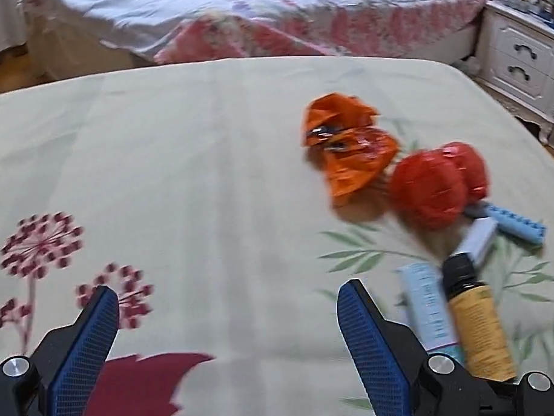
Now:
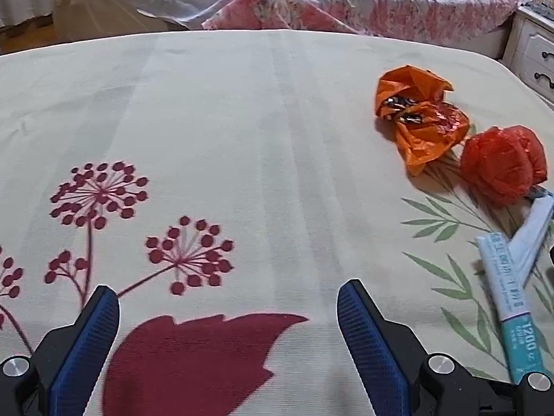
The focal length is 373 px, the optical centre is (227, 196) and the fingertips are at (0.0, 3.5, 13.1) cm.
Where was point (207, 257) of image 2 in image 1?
[129, 301]
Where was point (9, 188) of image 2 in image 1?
out of view
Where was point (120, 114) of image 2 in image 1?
[62, 163]
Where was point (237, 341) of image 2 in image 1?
[148, 379]
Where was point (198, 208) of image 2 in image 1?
[125, 255]
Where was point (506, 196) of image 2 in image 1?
[435, 221]
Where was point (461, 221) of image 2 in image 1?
[386, 249]
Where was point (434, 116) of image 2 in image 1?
[358, 144]
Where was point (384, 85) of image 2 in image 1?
[312, 114]
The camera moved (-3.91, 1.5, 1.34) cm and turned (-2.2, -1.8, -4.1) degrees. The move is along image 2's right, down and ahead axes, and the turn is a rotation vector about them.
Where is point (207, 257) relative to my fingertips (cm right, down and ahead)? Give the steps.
Match in image 1: (129, 301)
Lens distortion: too large to triangulate
Estimated depth: about 17.0 cm
Right of the camera = (x - centre x) * depth / focal length = (207 - 227) * 17.0 / 373 = -0.9 cm
Down from the camera = (y - centre y) * depth / focal length = (257 - 196) * 17.0 / 373 = 2.8 cm
Offset = (right, down, depth) - fingertips = (-0.9, 2.8, 17.0) - (0.0, 3.5, 13.1) = (-0.9, -0.7, 3.9) cm
Between the fingers? no
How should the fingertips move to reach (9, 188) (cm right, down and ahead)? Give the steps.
Match in image 1: out of view, so can't triangulate
Estimated depth: about 20.1 cm
Right of the camera: about -13.4 cm
Down from the camera: about -0.5 cm
Offset = (right, down, depth) - fingertips = (-13.4, -0.5, 20.1) - (0.0, 3.5, 13.1) = (-13.4, -4.0, 7.0) cm
Between the fingers? no
